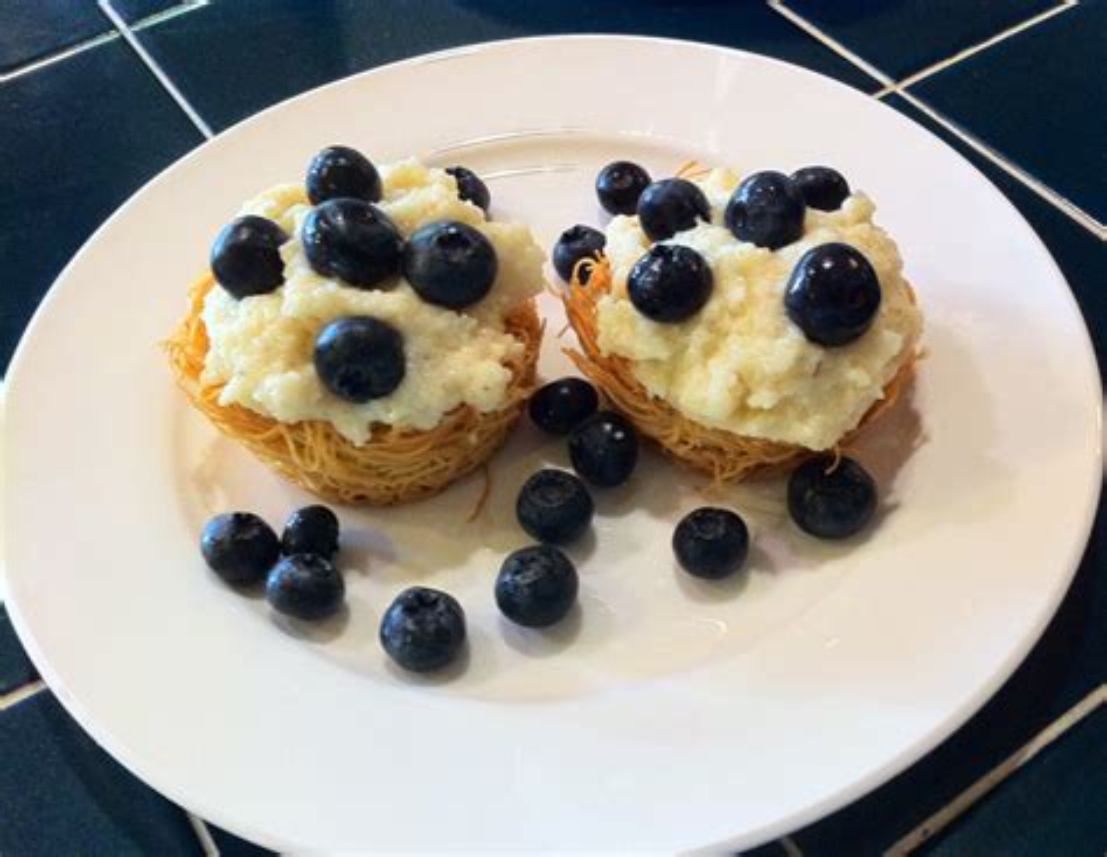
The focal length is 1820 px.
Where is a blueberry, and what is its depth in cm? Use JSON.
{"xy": [832, 295], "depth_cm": 30.4}
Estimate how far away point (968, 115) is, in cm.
41.5
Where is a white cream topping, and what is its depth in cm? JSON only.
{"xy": [428, 330], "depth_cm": 31.7}
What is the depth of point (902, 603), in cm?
30.5
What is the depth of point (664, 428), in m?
0.332
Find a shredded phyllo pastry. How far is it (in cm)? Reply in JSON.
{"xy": [386, 444], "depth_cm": 32.2}
